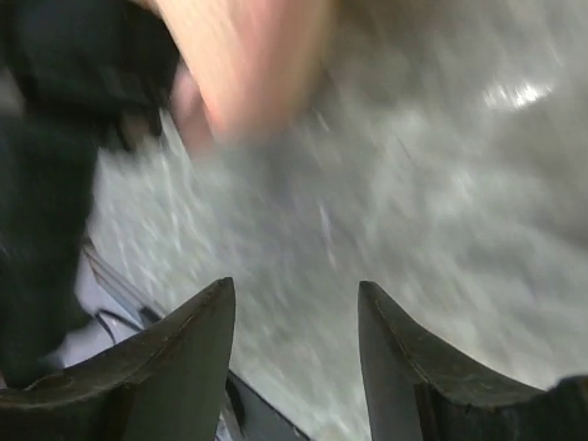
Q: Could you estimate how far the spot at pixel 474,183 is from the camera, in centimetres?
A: 16.0 centimetres
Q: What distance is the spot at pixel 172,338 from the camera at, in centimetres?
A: 9.7 centimetres
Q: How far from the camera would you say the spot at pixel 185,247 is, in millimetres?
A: 402 millimetres
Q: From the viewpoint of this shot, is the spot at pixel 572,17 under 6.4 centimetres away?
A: no
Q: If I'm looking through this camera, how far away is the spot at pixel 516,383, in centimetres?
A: 7.4 centimetres
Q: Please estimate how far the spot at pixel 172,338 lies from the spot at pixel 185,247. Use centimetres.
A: 31.2 centimetres
